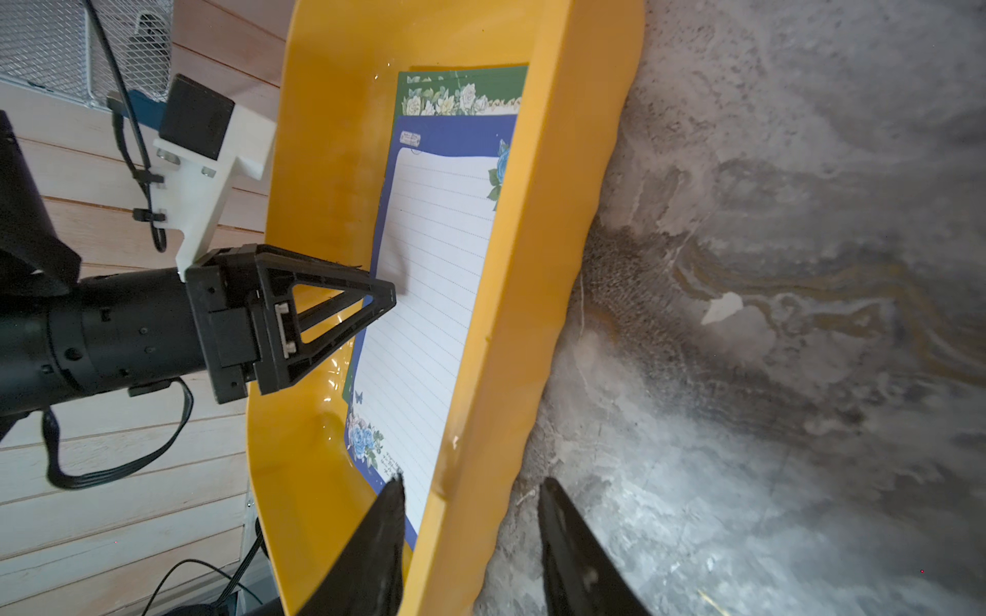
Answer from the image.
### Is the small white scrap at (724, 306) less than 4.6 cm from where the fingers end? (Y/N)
N.

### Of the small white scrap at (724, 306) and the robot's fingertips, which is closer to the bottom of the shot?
The robot's fingertips.

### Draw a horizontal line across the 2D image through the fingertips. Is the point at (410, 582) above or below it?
Below.

